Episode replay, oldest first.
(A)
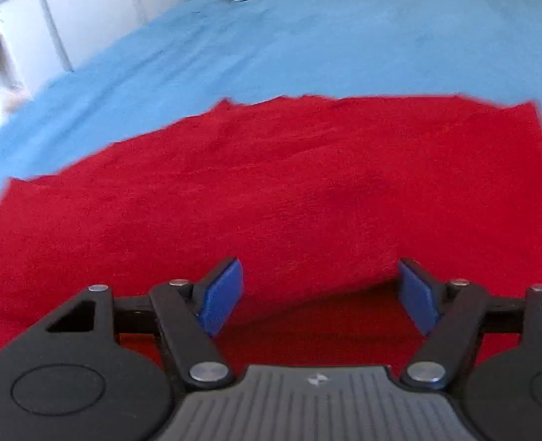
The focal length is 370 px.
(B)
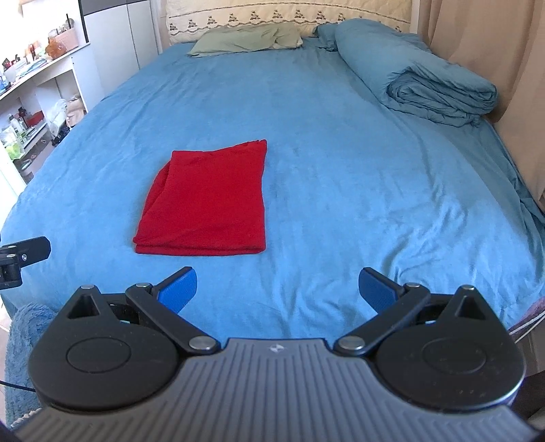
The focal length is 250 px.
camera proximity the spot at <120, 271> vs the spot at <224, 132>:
The spot at <120, 271>.
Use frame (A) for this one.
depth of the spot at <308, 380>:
2.4 in.
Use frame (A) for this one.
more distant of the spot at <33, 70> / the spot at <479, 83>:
The spot at <33, 70>.
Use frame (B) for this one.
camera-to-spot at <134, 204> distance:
17.6 in.
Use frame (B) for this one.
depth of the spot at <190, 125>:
27.0 in.
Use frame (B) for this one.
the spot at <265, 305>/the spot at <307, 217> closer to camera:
The spot at <265, 305>.
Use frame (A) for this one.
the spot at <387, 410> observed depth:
2.0 in.
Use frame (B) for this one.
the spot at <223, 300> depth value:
12.4 in.
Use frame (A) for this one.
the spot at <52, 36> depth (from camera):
34.4 in.
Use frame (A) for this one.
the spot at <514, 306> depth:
3.1 in.
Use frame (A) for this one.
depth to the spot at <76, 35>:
38.6 in.
